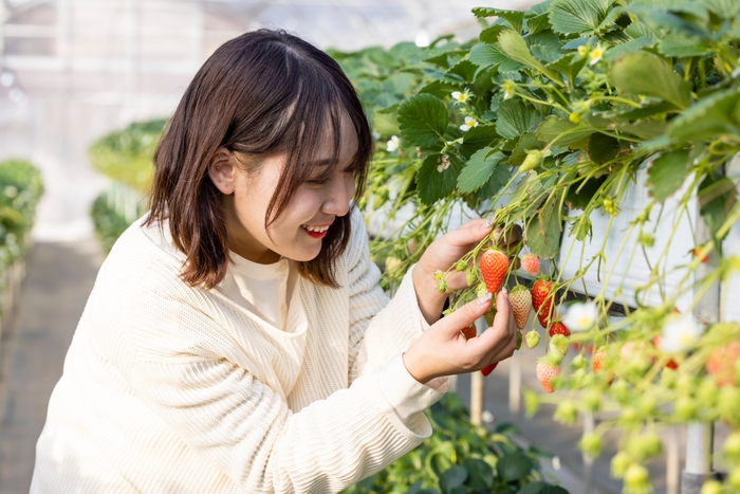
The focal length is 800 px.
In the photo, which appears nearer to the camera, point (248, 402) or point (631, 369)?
point (631, 369)

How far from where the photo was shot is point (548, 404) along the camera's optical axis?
422 cm

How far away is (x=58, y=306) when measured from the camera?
739cm

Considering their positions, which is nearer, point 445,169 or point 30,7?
point 445,169

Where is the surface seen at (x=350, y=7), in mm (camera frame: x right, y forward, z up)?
(-299, 12203, 3651)

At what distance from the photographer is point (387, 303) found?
1353 mm

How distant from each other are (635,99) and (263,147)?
50 cm

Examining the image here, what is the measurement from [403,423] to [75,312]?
6.72 m

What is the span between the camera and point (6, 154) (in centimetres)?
1888

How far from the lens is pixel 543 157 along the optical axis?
2.59 ft

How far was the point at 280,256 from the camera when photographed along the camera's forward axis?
4.14 ft

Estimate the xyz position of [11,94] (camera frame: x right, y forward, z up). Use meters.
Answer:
(-8.08, 17.97, 3.43)

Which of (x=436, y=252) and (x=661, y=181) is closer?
(x=661, y=181)

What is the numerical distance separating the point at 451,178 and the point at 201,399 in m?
0.43

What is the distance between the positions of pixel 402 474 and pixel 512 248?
4.50 feet

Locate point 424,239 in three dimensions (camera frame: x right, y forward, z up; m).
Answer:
(0.08, 1.23, 0.01)

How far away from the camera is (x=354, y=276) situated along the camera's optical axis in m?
1.32

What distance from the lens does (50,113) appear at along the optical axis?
1867 centimetres

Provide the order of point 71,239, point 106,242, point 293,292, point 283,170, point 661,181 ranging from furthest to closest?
point 71,239
point 106,242
point 293,292
point 283,170
point 661,181

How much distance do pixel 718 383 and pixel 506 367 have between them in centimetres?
492

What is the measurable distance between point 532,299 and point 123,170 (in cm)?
969

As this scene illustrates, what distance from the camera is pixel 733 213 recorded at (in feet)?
1.75

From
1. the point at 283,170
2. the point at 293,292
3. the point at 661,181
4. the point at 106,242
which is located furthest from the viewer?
the point at 106,242
